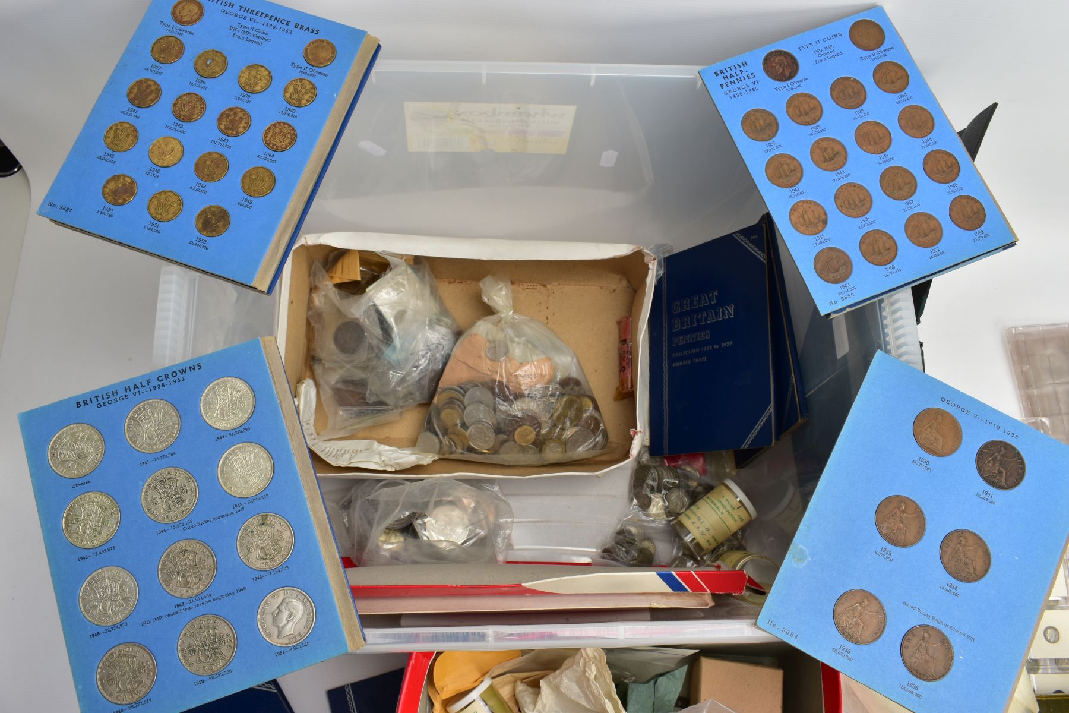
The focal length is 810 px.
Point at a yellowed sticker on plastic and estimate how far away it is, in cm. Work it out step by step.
Location: (487, 127)
Edge pixels: (406, 125), (571, 129)
Size in the image = √((571 − 406)² + (129 − 125)²) = 165 px
Physical size ≈ 13.3 cm
Distance from the camera = focal length × physical size ÷ size in the image = 810 × 13.3 ÷ 165 = 65.3 cm
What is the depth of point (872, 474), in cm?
49.8
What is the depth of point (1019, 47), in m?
0.625
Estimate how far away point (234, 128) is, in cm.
53.3
